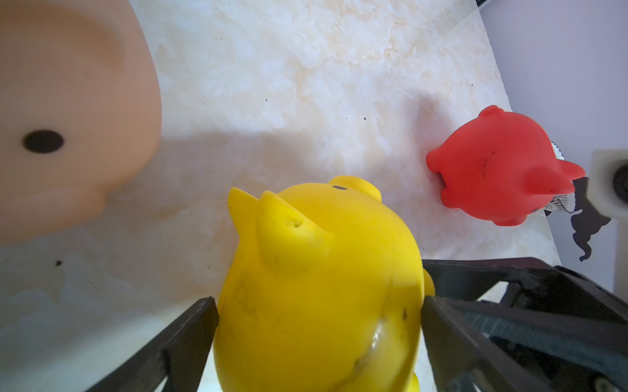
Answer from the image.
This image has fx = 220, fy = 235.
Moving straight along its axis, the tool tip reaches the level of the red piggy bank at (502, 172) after 5.3 inches.
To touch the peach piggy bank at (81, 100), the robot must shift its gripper 2.6 inches to the left, 3.2 inches up and 0.2 inches forward.
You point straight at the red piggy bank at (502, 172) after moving 7.2 inches to the right and 0.2 inches up.
